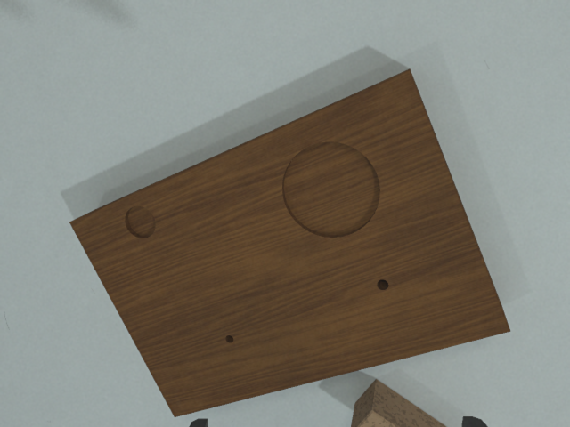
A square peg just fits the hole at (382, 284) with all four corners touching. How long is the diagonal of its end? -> around 0.6 centimetres
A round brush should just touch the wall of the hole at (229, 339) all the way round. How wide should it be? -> around 0.5 centimetres
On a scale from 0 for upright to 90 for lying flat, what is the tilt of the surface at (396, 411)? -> around 0 deg
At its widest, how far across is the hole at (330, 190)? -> around 4.9 centimetres
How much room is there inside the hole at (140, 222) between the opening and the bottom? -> around 0.4 centimetres
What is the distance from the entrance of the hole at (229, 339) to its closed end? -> around 0.5 centimetres
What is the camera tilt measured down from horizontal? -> around 68 deg
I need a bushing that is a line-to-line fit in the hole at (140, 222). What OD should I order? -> around 1.9 centimetres
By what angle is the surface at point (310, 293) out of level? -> around 0 deg
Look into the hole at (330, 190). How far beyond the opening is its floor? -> around 0.4 centimetres
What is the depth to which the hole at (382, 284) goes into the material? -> around 1.1 centimetres
